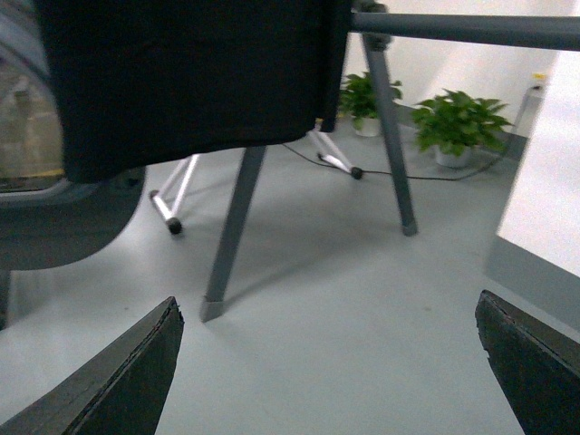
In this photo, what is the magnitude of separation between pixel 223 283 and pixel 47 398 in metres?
0.751

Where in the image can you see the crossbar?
(462, 30)

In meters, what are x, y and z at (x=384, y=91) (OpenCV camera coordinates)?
(0.223, -0.311, 0.853)

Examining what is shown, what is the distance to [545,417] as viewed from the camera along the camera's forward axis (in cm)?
7.7

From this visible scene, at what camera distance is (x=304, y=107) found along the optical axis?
545 mm

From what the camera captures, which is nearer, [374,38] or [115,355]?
[115,355]

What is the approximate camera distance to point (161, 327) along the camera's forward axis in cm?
8.6

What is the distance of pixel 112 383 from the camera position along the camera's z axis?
0.225ft

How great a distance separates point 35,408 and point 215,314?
33.53 inches

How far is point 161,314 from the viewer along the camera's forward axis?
3.51 inches

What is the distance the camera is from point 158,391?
8.6cm

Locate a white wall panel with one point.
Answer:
(544, 200)

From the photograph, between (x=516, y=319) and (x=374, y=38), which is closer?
(x=516, y=319)

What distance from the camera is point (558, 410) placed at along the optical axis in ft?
0.240

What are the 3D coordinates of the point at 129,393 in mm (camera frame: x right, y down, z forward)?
(-33, 36, 74)

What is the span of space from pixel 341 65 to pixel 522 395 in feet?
1.761

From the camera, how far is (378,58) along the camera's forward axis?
0.820 metres

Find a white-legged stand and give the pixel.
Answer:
(173,204)
